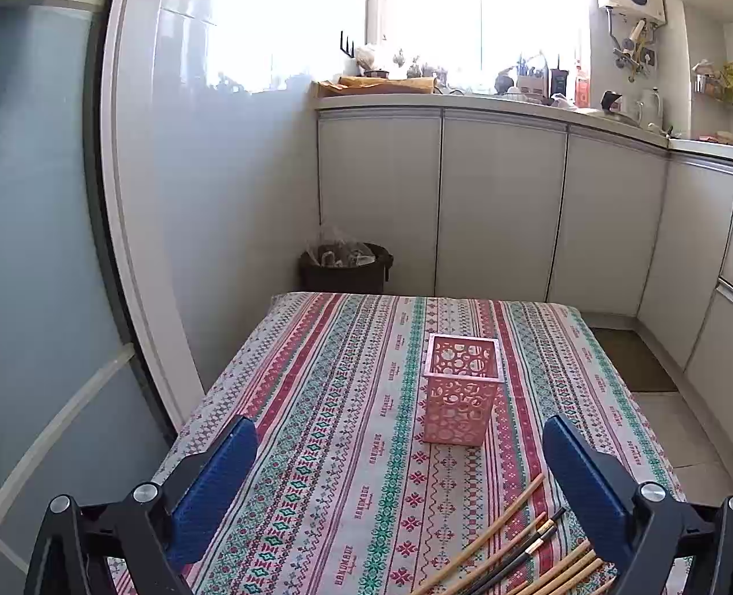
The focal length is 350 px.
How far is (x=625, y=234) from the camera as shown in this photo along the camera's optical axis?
0.961 m

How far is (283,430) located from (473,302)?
43.6cm

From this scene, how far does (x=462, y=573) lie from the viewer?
218mm

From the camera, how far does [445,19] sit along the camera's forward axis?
4.358ft

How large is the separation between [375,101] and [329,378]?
87.5 cm

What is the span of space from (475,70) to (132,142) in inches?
64.23

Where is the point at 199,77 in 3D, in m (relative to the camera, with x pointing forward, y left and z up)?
(0.479, 0.299, 0.385)

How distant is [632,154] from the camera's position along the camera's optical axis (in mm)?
847

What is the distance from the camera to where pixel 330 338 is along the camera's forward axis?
561 mm

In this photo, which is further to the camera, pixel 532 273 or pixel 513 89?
pixel 513 89

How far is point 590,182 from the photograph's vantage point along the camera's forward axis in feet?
3.052

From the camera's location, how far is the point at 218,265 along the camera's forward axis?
0.644 metres

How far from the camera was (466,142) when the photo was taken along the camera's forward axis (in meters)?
0.983

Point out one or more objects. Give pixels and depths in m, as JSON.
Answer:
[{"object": "striped tablecloth", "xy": [316, 417], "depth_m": 0.408}, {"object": "pink perforated holder", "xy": [461, 389], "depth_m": 0.319}, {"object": "dark bin", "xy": [345, 275], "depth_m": 0.972}]

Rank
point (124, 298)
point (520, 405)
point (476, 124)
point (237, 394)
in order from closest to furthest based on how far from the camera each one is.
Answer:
point (124, 298) → point (520, 405) → point (237, 394) → point (476, 124)

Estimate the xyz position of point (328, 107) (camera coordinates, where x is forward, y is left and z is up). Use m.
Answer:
(1.010, 0.132, 0.607)

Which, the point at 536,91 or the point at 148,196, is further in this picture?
the point at 536,91

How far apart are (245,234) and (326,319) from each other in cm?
29.0
